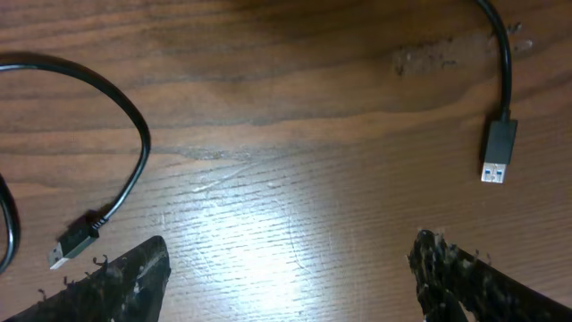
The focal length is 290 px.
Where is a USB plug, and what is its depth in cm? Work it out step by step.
Location: (499, 146)
Endpoints: (492, 182), (504, 121)
Size in the image = √((504 - 492)² + (182 - 121)²) = 62 px
Physical size ≈ 3.9 cm
Depth = focal length × physical size / size in the image = 290 × 3.9 / 62 = 18.2 cm
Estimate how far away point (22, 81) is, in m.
0.15
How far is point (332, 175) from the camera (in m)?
0.18
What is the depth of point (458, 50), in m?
0.16
